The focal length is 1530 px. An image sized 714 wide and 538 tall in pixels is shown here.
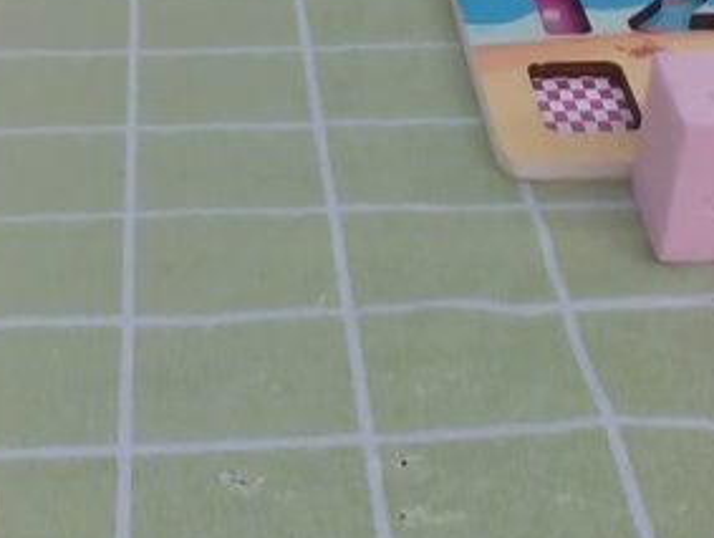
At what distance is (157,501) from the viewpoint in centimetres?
29.7

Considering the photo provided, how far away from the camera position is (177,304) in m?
0.350

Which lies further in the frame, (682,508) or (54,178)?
(54,178)

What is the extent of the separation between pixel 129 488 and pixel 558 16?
234 millimetres

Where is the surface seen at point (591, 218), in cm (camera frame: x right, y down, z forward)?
(5.8, -1.2, 38.5)

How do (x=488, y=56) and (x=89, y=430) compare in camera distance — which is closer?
(x=89, y=430)

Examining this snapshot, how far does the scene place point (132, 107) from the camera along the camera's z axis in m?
0.424

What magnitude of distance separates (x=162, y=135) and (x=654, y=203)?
0.429 ft

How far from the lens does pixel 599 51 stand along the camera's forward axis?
0.449 meters

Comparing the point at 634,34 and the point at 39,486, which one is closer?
the point at 39,486

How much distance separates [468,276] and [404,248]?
0.060ft

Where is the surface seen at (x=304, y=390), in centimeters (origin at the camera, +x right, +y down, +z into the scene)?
(-1.1, 2.6, 32.6)

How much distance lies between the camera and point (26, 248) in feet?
1.203

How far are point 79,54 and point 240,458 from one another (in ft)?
0.594

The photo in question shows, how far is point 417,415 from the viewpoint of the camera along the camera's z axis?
0.321m

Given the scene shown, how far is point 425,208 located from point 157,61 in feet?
0.345

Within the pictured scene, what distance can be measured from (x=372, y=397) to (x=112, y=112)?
13.8cm

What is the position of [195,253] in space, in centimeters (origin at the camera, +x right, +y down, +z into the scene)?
(-3.9, -0.4, 36.7)

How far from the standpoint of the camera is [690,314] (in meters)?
0.354

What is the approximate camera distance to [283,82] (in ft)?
1.440

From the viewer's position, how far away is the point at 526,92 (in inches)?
16.85
